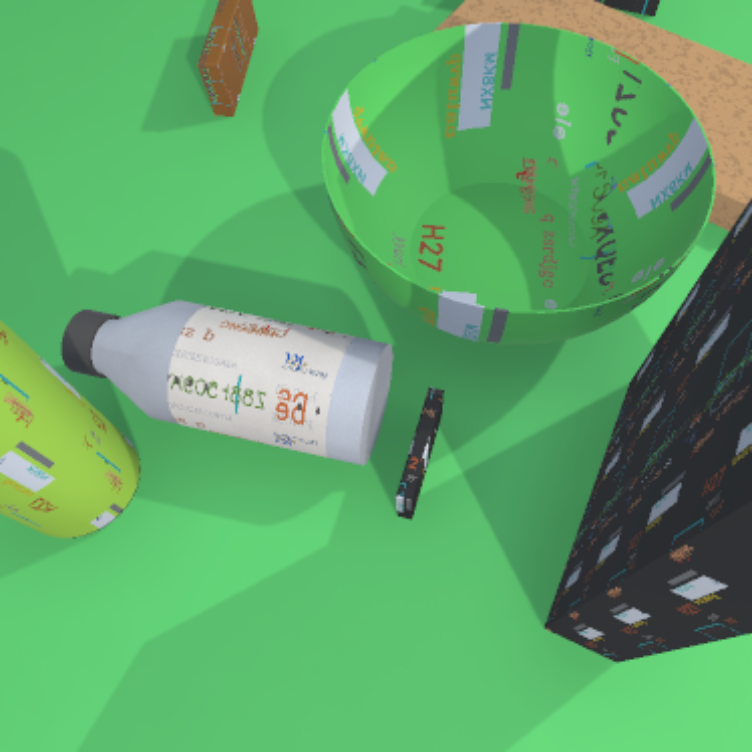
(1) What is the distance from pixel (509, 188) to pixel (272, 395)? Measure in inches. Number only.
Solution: 8
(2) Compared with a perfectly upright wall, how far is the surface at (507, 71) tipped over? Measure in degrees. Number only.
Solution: 15
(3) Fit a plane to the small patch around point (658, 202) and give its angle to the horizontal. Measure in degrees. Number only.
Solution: 63
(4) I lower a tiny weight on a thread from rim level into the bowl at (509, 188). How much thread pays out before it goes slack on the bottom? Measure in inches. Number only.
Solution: 3
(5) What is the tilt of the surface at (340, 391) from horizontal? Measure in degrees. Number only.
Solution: 19
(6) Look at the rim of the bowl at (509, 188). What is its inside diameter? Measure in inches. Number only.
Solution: 7
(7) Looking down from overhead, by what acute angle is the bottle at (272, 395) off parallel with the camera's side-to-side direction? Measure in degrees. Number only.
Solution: 15
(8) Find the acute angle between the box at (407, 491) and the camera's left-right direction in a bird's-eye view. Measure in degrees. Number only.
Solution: 73
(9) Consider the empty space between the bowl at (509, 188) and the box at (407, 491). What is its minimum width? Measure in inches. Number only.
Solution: 1
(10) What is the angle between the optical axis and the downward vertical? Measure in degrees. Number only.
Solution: 27
